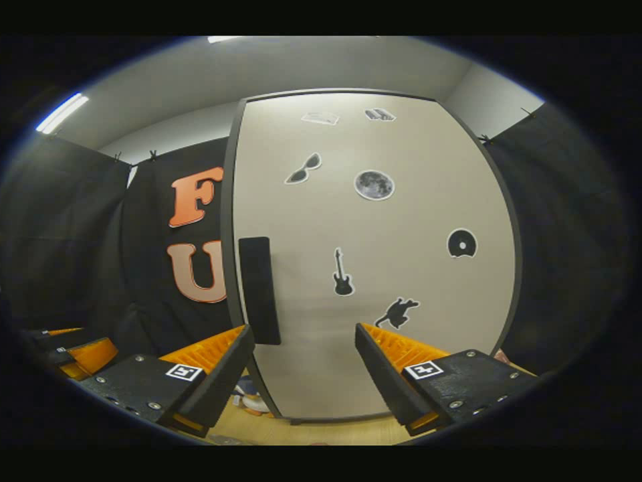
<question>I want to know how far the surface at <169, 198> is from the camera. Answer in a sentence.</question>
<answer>I'd say 64.4 cm.</answer>
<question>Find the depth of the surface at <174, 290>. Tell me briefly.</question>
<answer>Roughly 62.0 cm.</answer>
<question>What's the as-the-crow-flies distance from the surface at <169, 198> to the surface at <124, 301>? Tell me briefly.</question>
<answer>Just about 54.0 cm.</answer>
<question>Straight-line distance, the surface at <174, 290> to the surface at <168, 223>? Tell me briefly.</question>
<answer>Around 28.0 cm, point to point.</answer>
